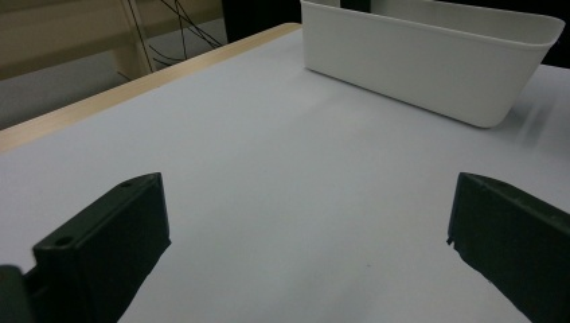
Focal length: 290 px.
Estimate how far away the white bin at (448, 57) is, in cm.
32.8
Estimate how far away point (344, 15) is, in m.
0.349
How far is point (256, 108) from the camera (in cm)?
36.6
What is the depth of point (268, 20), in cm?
138.7
